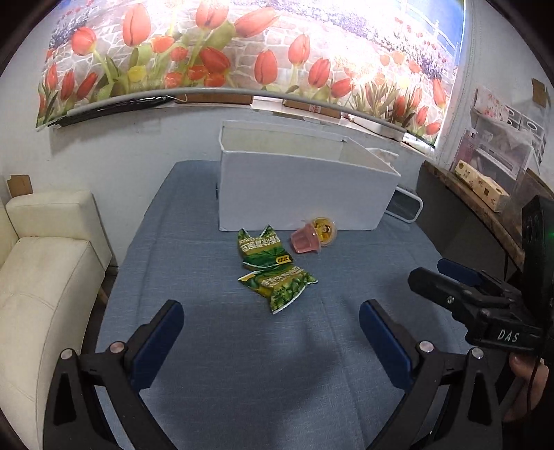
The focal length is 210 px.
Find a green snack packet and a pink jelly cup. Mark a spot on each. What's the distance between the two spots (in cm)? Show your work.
Green snack packet: at (264, 252), depth ≈ 25.0 cm
Pink jelly cup: at (304, 239), depth ≈ 28.2 cm
Gap across the image ≈ 5.5 cm
Depth gap = 28.2 - 25.0 = 3.2 cm
Distance = sqrt(gap across the image^2 + depth gap^2) = sqrt(5.5^2 + 3.2^2) = 6.4 cm
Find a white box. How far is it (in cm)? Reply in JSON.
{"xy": [283, 175], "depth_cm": 26.2}
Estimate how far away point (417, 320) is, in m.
0.23
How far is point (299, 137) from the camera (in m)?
0.43
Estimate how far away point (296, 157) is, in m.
0.25
